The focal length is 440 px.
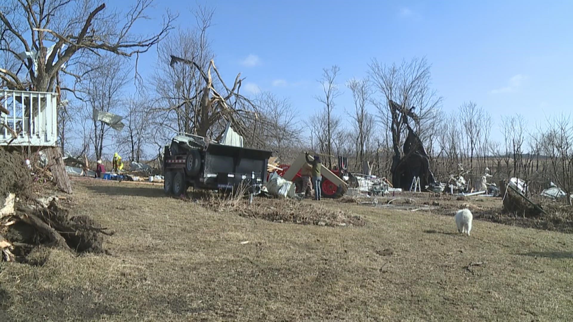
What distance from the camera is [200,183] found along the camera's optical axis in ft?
39.8

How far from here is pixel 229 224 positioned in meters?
8.93

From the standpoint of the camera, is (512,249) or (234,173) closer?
(512,249)

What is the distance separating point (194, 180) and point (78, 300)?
8.25 meters

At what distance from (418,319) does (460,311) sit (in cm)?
61

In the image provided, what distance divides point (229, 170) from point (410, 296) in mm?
8110

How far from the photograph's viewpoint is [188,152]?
12.5 m

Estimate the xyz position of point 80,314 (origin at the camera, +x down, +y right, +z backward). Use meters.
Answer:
(1.35, -1.81, -3.88)

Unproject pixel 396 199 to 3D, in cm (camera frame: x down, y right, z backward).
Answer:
(159, 456, -1822)

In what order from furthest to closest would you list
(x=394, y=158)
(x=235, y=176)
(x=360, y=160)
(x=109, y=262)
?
(x=360, y=160)
(x=394, y=158)
(x=235, y=176)
(x=109, y=262)

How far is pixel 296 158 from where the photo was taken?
646 inches

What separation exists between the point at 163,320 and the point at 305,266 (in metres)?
2.52

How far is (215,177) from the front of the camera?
12.1m

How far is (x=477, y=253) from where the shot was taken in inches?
300

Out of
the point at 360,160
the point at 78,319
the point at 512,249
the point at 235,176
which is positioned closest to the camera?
the point at 78,319

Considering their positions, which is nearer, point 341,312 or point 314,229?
point 341,312

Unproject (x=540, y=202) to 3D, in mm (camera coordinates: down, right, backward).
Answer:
(1271, 7766, -13453)

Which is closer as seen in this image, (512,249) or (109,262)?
(109,262)

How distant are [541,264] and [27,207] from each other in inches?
304

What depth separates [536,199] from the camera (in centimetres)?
1420

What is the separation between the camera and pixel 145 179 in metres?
22.0

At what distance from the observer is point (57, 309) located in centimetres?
392

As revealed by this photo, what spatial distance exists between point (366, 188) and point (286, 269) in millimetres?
15110
